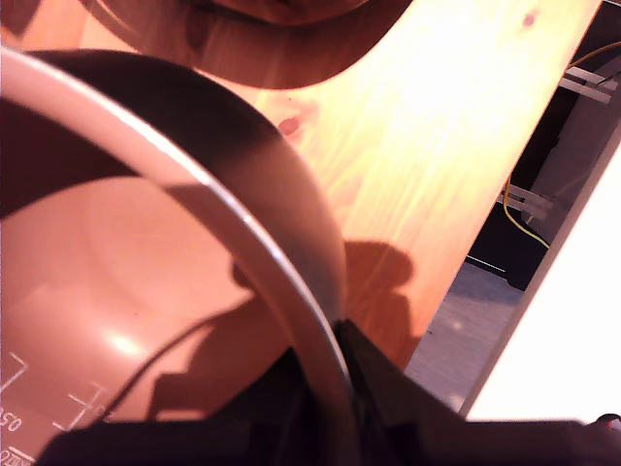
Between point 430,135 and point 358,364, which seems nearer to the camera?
point 358,364

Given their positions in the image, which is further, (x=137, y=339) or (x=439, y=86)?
(x=439, y=86)

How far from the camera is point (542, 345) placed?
0.311 metres

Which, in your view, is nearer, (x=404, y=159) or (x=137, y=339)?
(x=137, y=339)

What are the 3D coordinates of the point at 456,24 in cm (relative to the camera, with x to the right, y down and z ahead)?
(9.3, -13.5, 28.8)

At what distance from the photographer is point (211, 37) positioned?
12.41 inches

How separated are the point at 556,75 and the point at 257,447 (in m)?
0.305

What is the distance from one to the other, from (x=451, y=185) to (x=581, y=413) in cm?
18.9

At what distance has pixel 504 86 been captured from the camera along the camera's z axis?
0.952ft

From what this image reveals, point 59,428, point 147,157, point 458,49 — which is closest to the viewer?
point 147,157

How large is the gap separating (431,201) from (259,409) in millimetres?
252

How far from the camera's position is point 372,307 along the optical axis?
1.085ft

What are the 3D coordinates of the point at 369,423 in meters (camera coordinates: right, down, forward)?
(0.011, 0.038, 0.088)

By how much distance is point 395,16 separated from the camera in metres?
0.294

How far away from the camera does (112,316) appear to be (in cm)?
18.5

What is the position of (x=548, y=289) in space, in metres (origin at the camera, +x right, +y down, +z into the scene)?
(0.161, 0.040, 0.304)

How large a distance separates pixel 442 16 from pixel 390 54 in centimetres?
4.0

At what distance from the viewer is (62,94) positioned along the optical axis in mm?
71

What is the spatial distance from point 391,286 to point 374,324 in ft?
0.107

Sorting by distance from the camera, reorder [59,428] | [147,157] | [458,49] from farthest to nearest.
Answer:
[458,49], [59,428], [147,157]

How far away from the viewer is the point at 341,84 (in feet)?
1.006

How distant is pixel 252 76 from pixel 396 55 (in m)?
0.101

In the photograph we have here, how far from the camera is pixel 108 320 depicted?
0.184 meters
